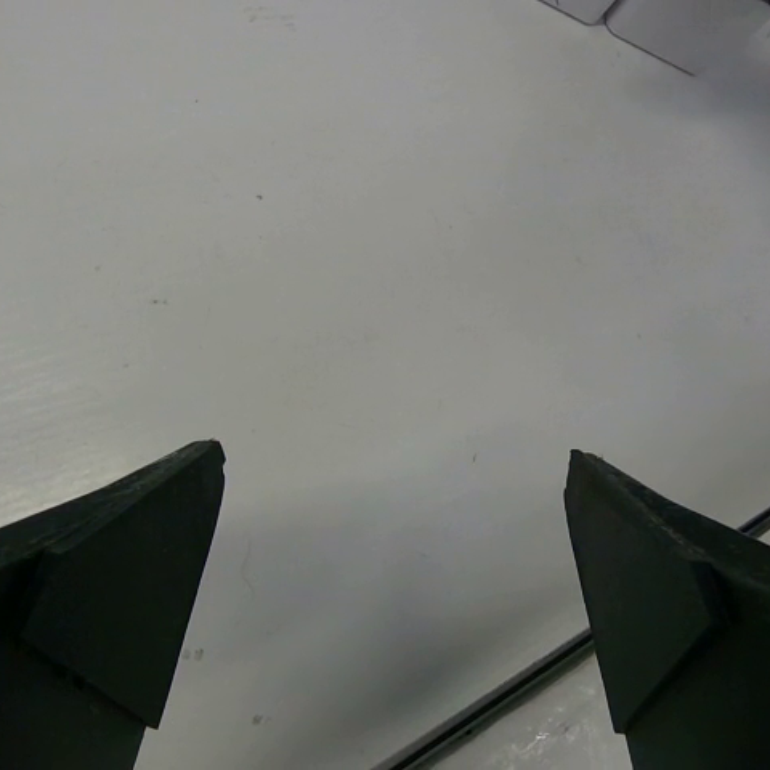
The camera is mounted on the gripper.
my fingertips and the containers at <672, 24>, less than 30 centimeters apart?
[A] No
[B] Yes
A

